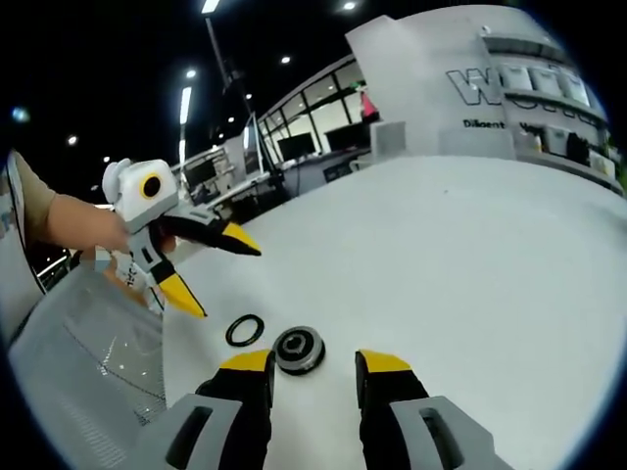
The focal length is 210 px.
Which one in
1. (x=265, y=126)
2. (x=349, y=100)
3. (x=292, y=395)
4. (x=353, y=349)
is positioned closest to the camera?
(x=292, y=395)

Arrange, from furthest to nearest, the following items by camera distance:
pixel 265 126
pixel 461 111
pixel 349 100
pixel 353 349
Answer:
pixel 265 126 → pixel 349 100 → pixel 461 111 → pixel 353 349

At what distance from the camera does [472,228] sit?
244 millimetres

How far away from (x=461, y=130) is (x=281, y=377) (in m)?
1.23

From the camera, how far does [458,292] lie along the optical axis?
165mm

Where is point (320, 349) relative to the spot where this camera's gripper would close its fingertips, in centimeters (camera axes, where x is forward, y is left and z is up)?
(2.5, 0.0, -1.7)

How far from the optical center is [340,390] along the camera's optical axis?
126 mm

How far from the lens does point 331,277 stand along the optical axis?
0.831ft

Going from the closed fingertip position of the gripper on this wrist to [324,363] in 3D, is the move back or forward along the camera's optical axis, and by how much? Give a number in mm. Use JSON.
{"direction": "forward", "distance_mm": 25}

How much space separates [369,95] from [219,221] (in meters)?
2.41

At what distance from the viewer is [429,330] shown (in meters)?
0.14

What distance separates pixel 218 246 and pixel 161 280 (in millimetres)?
86

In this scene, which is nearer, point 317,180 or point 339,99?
point 317,180

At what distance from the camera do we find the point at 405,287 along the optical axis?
7.83 inches

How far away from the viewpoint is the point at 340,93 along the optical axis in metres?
2.56

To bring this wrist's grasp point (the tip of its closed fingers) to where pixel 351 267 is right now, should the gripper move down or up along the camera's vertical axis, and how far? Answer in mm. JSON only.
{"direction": "up", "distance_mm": 39}

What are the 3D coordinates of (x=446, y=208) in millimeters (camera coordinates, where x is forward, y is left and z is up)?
(324, -241, 77)

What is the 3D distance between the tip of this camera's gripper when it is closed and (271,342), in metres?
0.08

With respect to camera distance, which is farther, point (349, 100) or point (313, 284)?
point (349, 100)

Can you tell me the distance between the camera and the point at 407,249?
257mm

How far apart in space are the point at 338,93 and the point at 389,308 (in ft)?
11.46

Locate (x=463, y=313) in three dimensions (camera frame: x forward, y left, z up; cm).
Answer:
(14.2, -13.0, -5.7)

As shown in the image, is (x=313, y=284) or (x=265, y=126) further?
(x=265, y=126)

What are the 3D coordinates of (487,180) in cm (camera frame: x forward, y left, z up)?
(39.2, -46.1, 18.6)

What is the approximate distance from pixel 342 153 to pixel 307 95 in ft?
6.53

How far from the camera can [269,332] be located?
0.20 meters

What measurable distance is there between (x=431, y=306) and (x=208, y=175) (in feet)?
11.16
